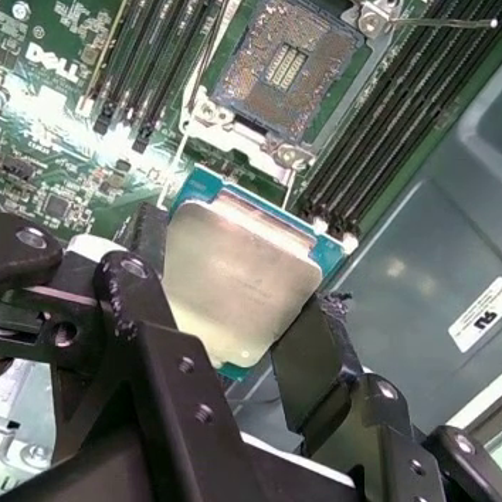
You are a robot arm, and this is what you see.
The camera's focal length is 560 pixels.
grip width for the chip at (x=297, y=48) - 47 mm
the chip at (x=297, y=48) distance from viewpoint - 262 mm
